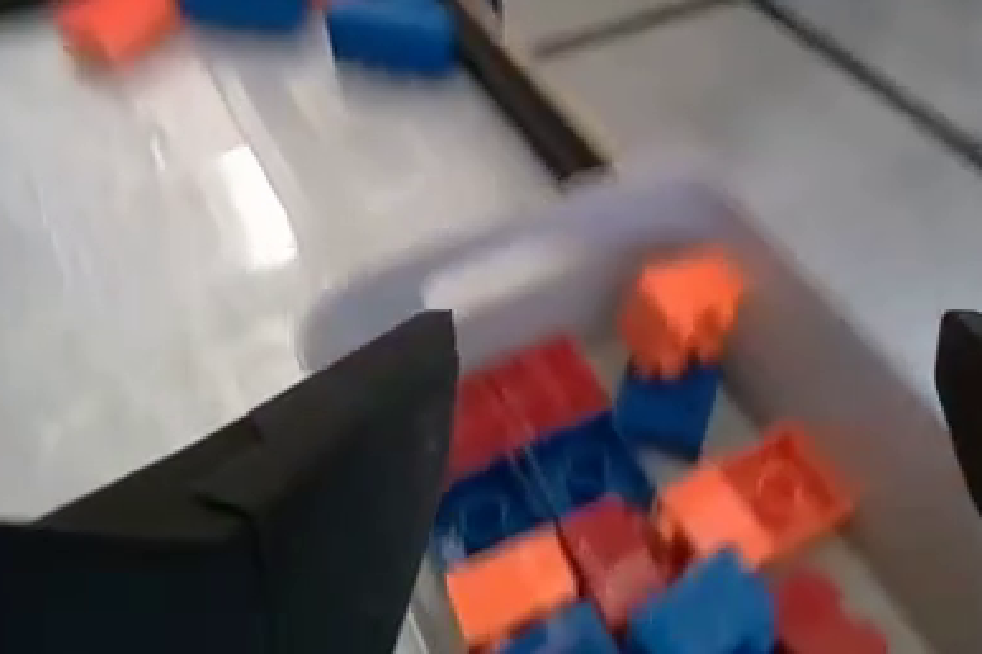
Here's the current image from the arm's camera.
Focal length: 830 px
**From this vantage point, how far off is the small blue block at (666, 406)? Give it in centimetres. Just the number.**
27.1

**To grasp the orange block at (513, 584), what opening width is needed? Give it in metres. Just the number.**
0.021

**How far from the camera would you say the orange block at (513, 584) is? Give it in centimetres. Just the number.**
21.9

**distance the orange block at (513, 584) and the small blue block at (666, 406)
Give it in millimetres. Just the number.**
77

